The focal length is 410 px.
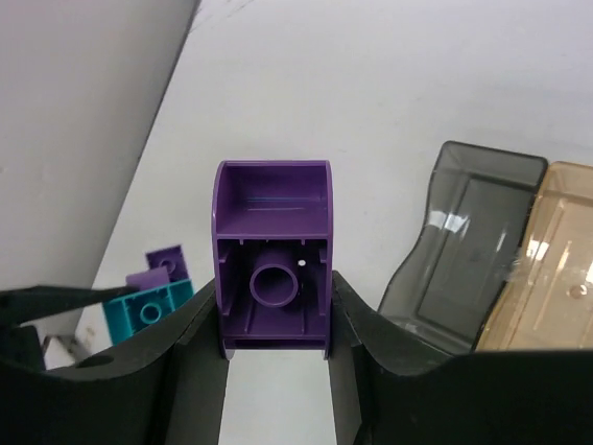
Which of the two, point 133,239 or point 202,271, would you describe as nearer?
point 202,271

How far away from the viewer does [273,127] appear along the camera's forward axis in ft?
1.791

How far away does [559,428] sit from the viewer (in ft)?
0.100

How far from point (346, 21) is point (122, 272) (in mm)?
508

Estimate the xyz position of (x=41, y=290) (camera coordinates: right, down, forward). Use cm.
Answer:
(-16.3, 4.4, 26.0)

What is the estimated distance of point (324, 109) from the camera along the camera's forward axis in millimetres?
503

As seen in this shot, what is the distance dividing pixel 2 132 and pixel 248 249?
26.34 inches

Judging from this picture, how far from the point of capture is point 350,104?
0.481 meters

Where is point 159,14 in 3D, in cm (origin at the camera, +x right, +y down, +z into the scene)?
(-25.2, -38.2, 75.2)

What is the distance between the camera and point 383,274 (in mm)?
413

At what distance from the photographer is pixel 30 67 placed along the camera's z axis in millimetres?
626

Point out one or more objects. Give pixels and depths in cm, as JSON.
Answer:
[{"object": "purple brick", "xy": [273, 253], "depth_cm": 12.7}]

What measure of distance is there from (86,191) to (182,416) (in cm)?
77.0

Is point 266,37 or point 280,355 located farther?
point 266,37

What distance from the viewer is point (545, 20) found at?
375 millimetres

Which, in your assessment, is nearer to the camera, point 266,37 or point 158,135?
point 266,37

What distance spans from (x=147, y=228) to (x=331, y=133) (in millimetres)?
348

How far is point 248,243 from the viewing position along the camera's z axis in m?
0.134
